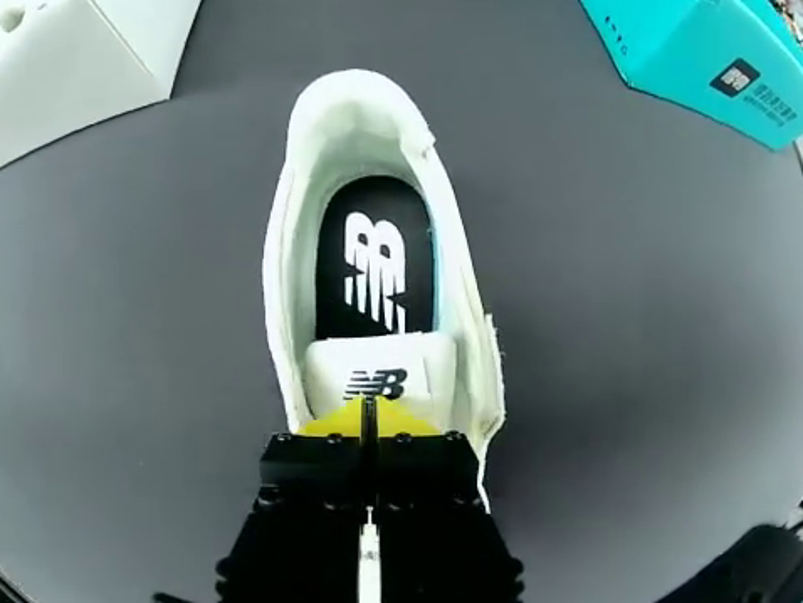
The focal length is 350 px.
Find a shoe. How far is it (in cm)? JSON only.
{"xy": [373, 313], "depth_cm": 16.7}
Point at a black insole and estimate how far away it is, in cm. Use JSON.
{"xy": [373, 251], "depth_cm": 17.0}
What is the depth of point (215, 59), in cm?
24.1
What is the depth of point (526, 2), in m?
0.25
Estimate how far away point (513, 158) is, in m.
0.22
